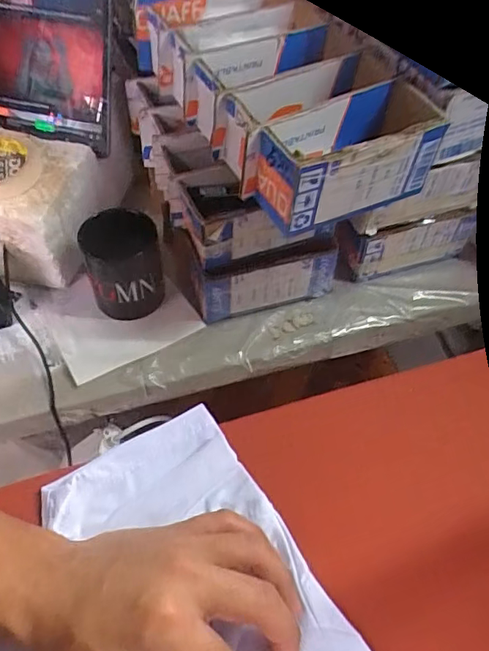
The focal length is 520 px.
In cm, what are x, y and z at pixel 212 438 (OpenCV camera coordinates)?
(-2.2, 8.0, 36.9)

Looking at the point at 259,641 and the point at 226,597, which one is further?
the point at 259,641

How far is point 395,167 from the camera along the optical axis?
0.445 metres

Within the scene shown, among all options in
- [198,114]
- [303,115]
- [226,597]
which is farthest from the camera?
[198,114]

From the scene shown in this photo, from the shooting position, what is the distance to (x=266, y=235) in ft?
1.746

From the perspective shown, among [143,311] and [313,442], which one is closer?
[313,442]

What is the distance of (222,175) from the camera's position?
0.530m

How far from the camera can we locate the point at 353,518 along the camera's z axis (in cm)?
33.9

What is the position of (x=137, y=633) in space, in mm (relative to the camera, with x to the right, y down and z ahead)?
(-50, 144, 245)

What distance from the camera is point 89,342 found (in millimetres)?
579

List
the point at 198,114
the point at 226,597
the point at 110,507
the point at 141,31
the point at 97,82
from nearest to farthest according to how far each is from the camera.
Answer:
the point at 226,597, the point at 110,507, the point at 198,114, the point at 141,31, the point at 97,82

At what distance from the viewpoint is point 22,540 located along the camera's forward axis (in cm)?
28.0

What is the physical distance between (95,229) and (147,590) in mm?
393

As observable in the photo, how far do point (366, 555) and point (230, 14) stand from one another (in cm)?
54.6

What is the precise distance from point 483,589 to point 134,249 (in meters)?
0.412

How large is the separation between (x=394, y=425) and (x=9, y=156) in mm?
503

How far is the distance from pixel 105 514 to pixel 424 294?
460mm

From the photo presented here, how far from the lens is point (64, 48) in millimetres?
599

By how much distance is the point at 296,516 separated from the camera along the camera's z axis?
13.53 inches

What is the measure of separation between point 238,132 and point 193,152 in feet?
0.355

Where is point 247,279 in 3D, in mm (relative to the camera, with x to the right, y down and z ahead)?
(3, -49, 555)

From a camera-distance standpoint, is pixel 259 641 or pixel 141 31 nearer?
pixel 259 641

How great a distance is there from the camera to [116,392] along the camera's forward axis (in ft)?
1.781
